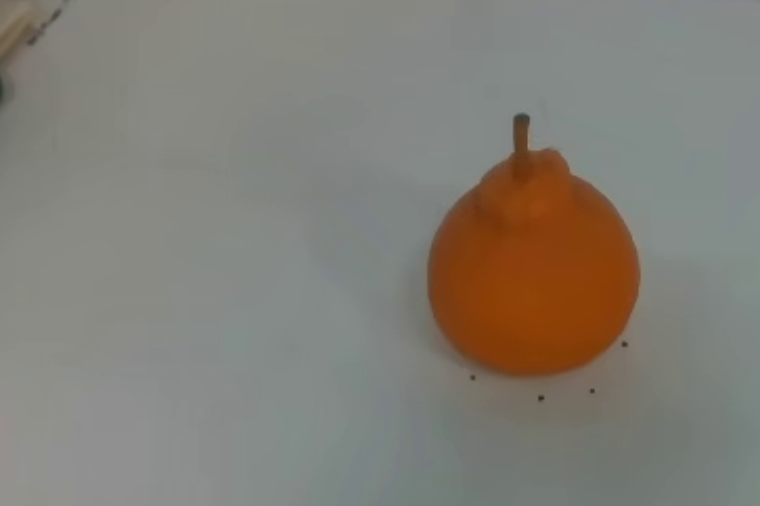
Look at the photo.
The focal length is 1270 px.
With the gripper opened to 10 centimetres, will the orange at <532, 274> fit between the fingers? yes
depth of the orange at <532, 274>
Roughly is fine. Maybe 43 centimetres.
